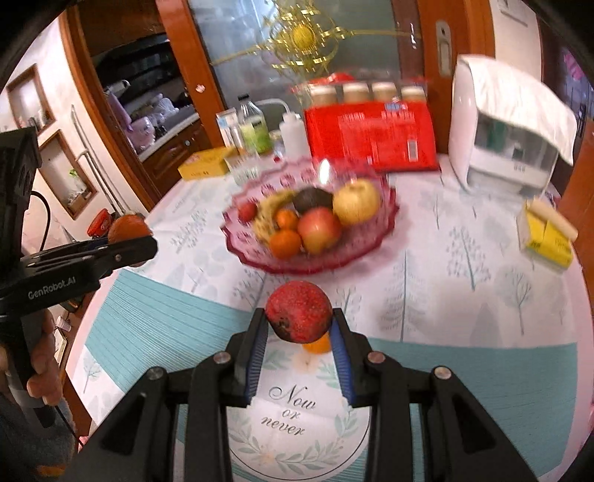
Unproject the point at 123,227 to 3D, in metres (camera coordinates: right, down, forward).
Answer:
(-0.136, -0.021, 0.138)

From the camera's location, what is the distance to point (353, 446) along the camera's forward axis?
0.181 metres

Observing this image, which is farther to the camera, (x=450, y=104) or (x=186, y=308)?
(x=450, y=104)

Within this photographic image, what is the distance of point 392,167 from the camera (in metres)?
0.426

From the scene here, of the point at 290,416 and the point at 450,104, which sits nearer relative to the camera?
the point at 290,416

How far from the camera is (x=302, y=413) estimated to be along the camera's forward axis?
0.219 meters

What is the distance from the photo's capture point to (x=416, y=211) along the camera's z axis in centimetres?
37.2

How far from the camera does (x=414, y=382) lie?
0.206 feet

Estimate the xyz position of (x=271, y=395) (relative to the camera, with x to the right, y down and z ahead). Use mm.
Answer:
(-33, 173, 239)

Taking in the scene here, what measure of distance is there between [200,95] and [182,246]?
530mm

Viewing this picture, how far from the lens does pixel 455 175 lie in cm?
41.7

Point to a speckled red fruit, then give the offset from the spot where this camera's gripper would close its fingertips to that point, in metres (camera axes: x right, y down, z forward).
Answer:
(299,312), offset (-0.001, -0.010, -0.025)

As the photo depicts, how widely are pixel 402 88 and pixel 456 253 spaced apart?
0.358m

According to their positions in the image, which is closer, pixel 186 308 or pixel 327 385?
pixel 327 385

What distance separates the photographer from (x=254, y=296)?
334mm

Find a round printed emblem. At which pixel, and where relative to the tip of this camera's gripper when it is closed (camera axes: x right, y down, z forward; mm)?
(293, 407), offset (-6, 144, 96)

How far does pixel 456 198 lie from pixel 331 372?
40.6cm

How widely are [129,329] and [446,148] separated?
0.861 metres

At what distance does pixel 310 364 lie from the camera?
25.6 cm
